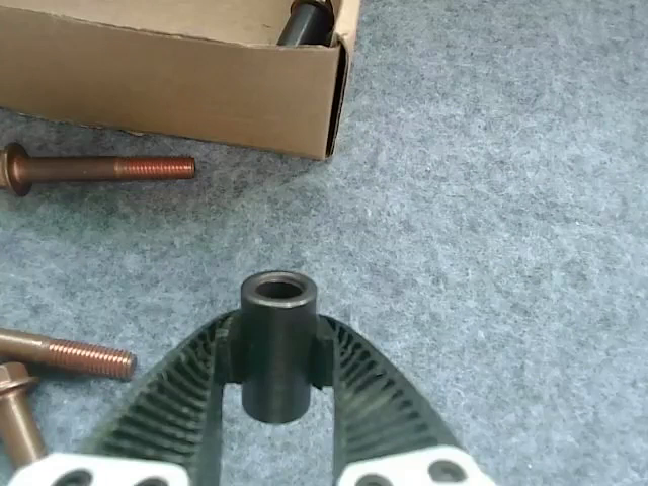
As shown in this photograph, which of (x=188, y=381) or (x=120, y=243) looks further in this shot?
(x=120, y=243)

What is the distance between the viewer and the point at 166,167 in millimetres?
179

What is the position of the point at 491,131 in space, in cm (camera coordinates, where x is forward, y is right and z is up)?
(20.0, 7.5, 4.5)

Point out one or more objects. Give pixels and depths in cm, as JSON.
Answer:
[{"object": "sleeve", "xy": [278, 305], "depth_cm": 10.6}]

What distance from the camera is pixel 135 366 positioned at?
0.16 m

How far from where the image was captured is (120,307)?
0.17 meters

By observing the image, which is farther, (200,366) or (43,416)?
(43,416)

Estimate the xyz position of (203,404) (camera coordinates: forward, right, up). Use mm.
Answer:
(89, -22, -33)

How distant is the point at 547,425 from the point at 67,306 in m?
0.17

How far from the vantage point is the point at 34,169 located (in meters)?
0.17

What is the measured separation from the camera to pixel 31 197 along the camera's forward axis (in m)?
0.18

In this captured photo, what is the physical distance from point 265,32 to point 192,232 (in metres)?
0.10

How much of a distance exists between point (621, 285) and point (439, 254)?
7.0cm

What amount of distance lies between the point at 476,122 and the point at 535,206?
4.4 centimetres

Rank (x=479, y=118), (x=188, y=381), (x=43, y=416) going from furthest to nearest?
1. (x=479, y=118)
2. (x=43, y=416)
3. (x=188, y=381)

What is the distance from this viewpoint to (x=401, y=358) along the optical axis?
163 millimetres

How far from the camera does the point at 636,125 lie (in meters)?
0.20

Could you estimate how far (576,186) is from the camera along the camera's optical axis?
0.629 feet
